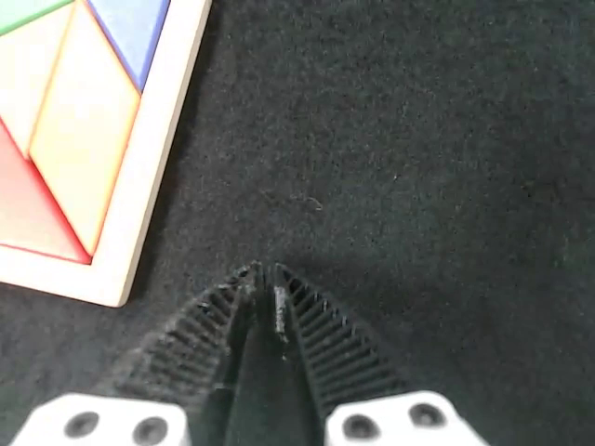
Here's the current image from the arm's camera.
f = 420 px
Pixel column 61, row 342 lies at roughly 12.9 centimetres from the camera.
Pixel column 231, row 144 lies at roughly 13.6 centimetres from the camera.
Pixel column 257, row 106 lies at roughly 13.7 centimetres from the camera.
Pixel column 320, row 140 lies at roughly 13.8 centimetres from the camera.
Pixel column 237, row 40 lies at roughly 13.7 centimetres from the camera.
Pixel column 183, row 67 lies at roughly 13.4 centimetres from the camera.
